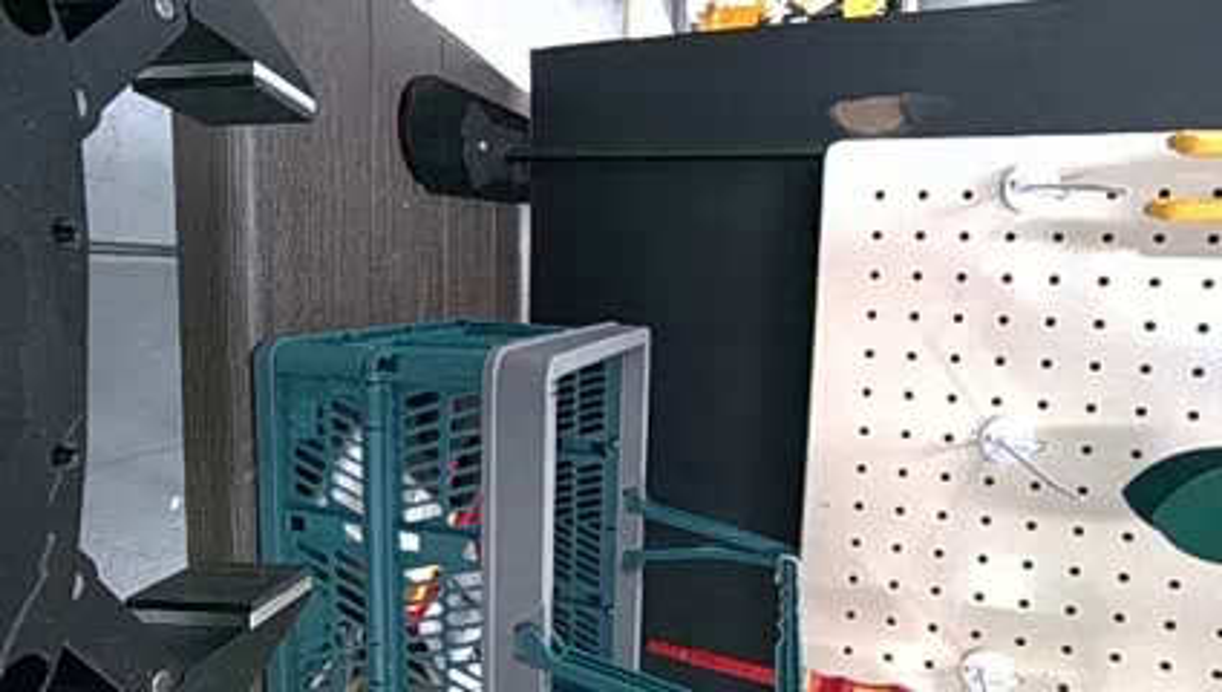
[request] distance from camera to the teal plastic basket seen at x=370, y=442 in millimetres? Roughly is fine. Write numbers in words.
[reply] Two hundred eighty-four millimetres.
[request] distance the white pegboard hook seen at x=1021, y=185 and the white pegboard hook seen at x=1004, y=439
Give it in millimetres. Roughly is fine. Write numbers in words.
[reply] One hundred seventy-six millimetres.
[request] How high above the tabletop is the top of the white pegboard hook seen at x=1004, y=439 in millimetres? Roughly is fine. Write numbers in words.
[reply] Four hundred twenty-seven millimetres.
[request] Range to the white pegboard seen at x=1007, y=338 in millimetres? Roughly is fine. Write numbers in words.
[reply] Four hundred thirty-six millimetres.
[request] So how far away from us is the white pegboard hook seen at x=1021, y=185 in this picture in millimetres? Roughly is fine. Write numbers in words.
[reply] Four hundred twenty-two millimetres.
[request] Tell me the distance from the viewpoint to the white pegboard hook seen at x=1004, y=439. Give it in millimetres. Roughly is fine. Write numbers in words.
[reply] Four hundred thirty-seven millimetres.
